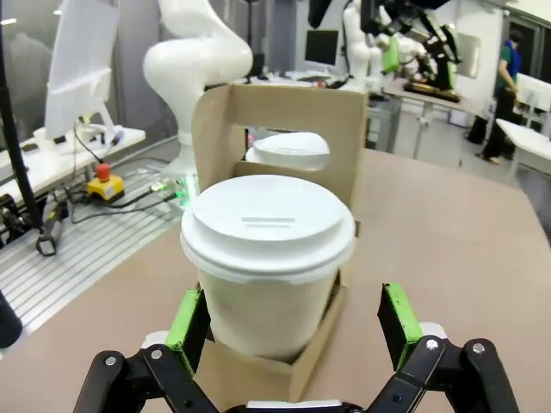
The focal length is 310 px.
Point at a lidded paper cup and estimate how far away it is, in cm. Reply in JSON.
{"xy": [267, 258], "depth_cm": 13.0}
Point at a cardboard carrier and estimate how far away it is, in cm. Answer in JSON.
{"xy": [339, 129], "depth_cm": 17.5}
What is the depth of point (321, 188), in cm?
17.3
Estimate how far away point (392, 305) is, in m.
0.118
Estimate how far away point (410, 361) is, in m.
0.086
